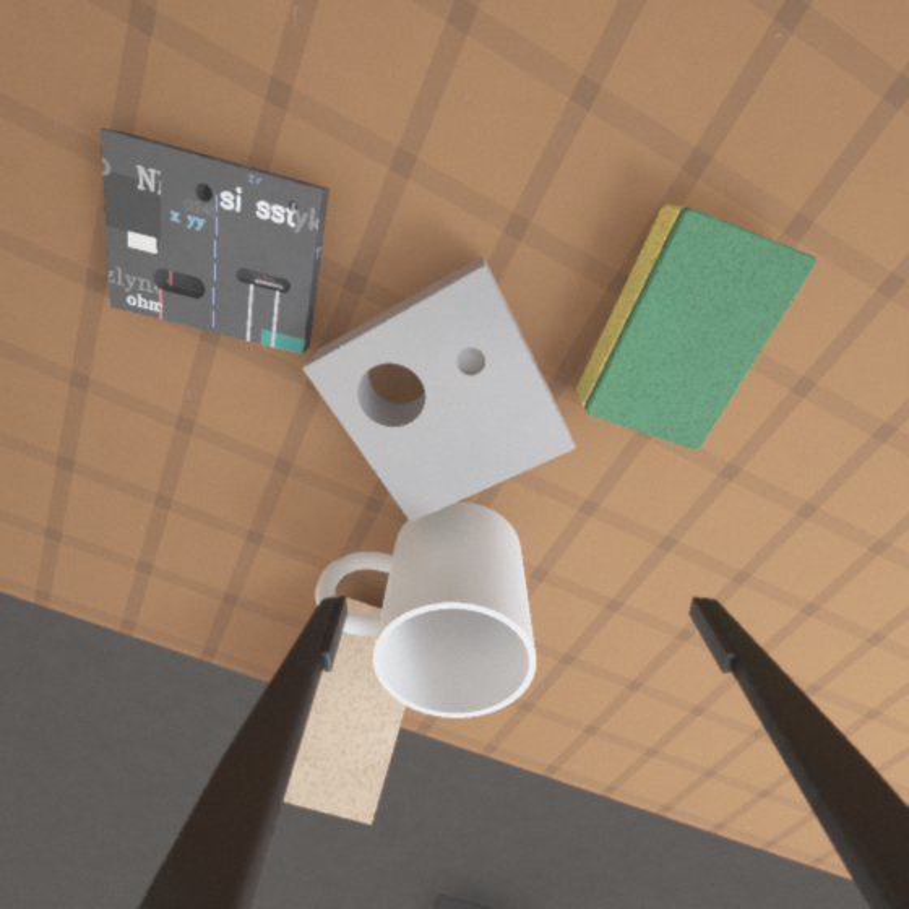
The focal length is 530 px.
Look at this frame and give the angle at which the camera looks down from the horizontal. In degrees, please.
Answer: 62°
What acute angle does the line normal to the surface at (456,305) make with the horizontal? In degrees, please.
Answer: 90°
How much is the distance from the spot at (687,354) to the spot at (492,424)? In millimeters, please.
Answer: 93 mm
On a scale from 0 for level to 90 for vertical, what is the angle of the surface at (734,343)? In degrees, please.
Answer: 0°
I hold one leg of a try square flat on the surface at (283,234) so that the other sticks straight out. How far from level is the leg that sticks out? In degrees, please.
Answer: 90°
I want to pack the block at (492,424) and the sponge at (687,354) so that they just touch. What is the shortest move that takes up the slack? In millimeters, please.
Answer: 12 mm
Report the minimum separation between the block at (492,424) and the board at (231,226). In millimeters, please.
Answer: 4 mm
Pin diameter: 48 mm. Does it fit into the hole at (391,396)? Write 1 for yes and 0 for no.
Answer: 0
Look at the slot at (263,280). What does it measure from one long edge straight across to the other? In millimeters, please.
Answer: 7 mm
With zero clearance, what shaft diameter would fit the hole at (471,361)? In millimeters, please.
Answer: 13 mm
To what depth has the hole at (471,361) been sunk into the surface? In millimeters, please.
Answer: 7 mm
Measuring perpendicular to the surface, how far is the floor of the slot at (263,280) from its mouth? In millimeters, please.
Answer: 6 mm
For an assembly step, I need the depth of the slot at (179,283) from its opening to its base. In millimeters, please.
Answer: 10 mm
